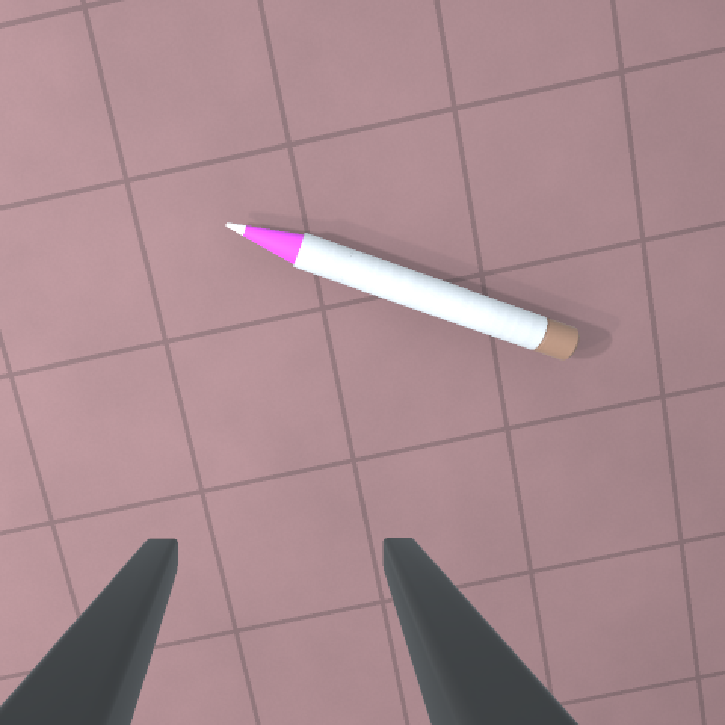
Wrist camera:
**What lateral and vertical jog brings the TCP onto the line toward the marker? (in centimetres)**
right: 4.3 cm, then up: 4.1 cm

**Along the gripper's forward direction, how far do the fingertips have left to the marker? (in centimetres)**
10.6 cm

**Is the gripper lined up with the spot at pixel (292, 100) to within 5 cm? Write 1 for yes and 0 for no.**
0

